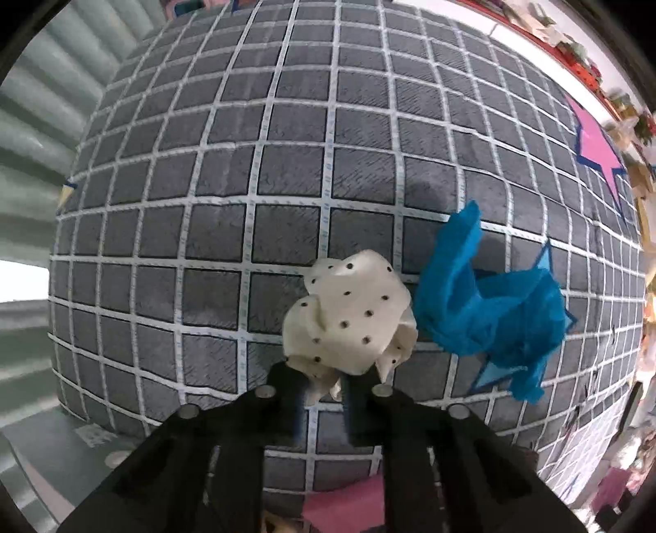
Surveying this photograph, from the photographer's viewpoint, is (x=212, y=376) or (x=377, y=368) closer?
(x=377, y=368)

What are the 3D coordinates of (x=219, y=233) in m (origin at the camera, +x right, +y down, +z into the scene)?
(-0.059, -0.027, 0.136)

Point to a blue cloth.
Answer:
(492, 311)

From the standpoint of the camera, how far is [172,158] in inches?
5.37

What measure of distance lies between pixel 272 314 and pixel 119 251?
121 mm

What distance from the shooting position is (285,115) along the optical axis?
0.138 meters

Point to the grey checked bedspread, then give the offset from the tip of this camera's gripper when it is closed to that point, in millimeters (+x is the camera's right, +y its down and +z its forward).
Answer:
[245,163], offset (-46, -105, 6)

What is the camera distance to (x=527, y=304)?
0.362 feet

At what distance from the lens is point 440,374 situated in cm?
13.4

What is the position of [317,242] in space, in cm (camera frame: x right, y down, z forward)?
(-0.3, -2.0, 13.6)

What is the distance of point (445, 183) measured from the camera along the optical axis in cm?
13.8

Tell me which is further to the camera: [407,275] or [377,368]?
[407,275]

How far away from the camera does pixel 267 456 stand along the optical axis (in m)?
0.130

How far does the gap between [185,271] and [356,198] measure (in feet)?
0.358

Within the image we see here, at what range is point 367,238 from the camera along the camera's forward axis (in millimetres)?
137

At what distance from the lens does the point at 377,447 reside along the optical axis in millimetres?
132

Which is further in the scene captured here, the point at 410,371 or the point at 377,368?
the point at 410,371

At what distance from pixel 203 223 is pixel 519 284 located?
18.2 centimetres

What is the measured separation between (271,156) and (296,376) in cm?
12.2
